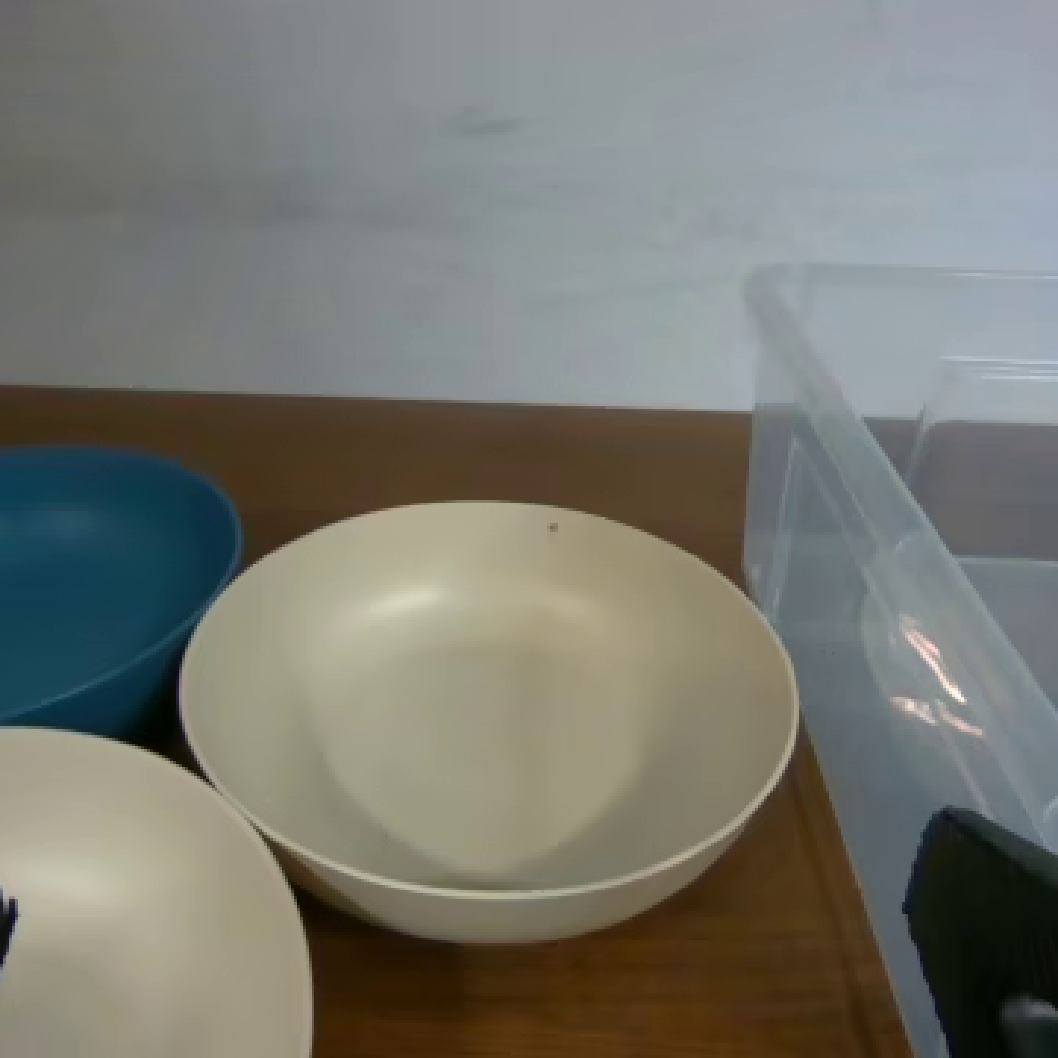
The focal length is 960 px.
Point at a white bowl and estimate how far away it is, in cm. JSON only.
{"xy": [486, 689], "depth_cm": 37.2}
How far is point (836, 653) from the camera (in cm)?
27.3
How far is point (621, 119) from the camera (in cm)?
53.6
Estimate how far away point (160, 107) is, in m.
0.550
